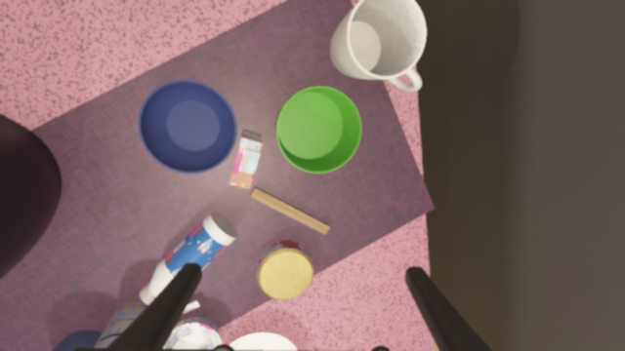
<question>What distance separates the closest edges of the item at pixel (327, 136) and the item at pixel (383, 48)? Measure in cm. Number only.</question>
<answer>2.7</answer>
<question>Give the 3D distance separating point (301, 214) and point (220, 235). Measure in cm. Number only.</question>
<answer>12.1</answer>
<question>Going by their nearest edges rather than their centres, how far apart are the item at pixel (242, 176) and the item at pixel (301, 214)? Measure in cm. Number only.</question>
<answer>2.4</answer>
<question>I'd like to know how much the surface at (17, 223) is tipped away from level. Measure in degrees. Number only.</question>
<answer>88</answer>
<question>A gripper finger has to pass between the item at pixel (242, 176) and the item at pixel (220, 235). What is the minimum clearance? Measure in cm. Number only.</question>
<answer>6.7</answer>
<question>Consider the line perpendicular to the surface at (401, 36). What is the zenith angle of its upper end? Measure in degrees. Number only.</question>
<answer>86</answer>
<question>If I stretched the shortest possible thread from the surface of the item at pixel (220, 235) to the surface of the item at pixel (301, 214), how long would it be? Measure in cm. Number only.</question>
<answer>5.0</answer>
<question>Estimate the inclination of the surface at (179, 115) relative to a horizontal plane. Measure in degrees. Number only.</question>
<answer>0</answer>
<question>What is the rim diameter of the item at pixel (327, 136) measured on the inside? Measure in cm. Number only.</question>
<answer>10.3</answer>
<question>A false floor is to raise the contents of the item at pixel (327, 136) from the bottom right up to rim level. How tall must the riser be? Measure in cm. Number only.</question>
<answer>6.5</answer>
